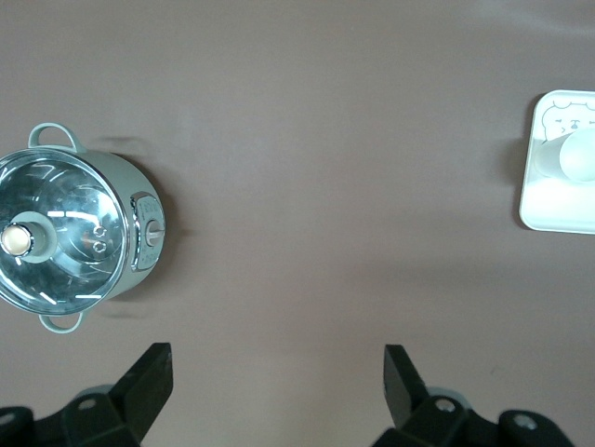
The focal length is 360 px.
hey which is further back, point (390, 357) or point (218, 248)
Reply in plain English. Farther: point (218, 248)
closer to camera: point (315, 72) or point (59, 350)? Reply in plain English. It's point (315, 72).
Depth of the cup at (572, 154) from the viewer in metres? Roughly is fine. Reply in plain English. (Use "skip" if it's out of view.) That's 0.49 m.
